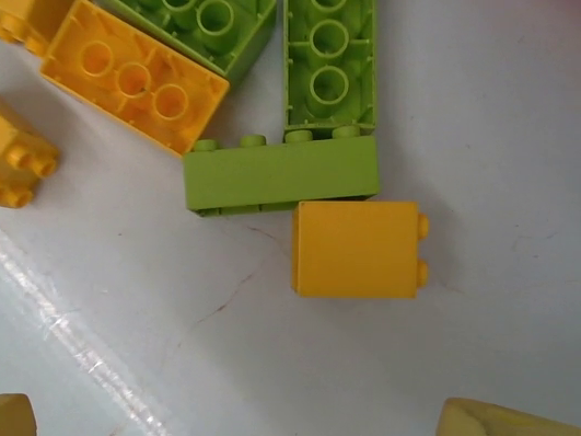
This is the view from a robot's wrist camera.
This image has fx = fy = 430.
The orange-yellow lego at x=100, y=59 lies, in relation to the green lego at x=251, y=178, on the left side of it in the image.
Left/right direction to push the green brick at x=224, y=35 to the orange-yellow lego at x=100, y=59: left.
The vertical direction in the image that takes the gripper away from the green lego at x=251, y=178 is down.
the on-screen vertical direction for getting the green brick at x=224, y=35 to the green lego at x=251, y=178 is down
